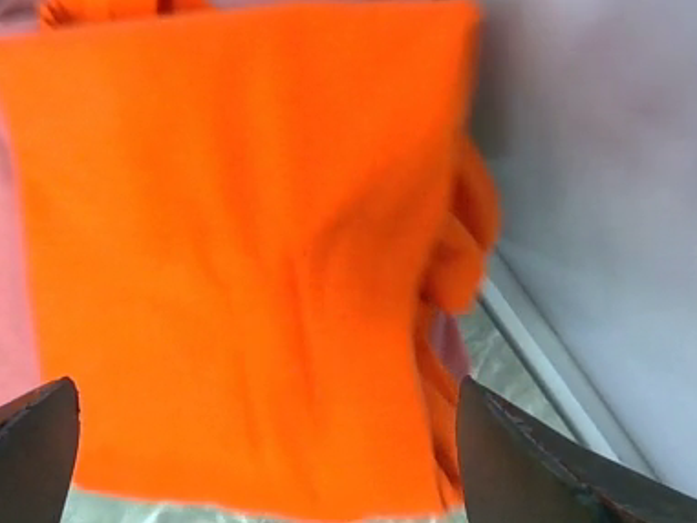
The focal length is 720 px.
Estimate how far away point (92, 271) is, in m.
0.274
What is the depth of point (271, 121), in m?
0.235
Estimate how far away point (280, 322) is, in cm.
25.0
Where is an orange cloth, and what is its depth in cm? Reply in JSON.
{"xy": [257, 187], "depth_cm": 24.1}
